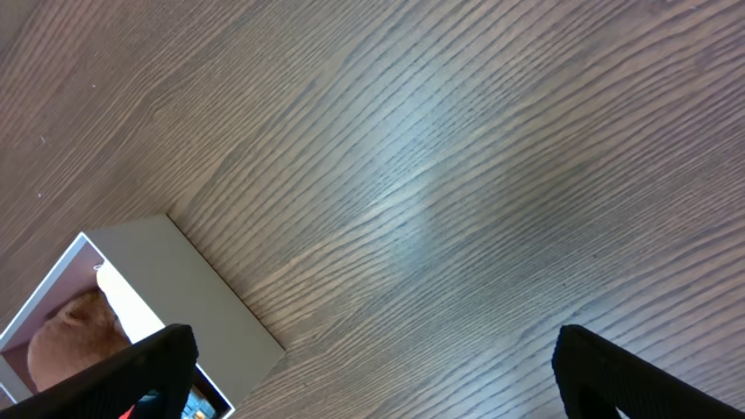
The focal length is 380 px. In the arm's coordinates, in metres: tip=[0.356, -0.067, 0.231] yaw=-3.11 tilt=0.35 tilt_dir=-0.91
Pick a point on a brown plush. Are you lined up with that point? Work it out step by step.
Brown plush: at (82, 336)
Spot straight below the gripper: (429, 208)
Offset right in the picture: about -0.320 m
Offset up in the picture: about -0.127 m
Picture right, in the arm's axes = (cos(yaw), sin(yaw)) = (cos(-3.11), sin(-3.11)) = (-1.000, -0.032)
Picture up, in the arm's axes = (-sin(yaw), cos(yaw)) = (0.032, -1.000)
Move = offset right * picture right + offset up * picture up = -0.320 * (-1.000, -0.032) + (-0.127) * (0.032, -1.000) = (0.316, 0.137) m
New position = tip + move = (0.356, -0.067) + (0.316, 0.137) = (0.672, 0.070) m
Length of the move = sqrt(0.316^2 + 0.137^2) = 0.344 m
Lined up (within 0.02 m)? 0.344 >= 0.02, so no
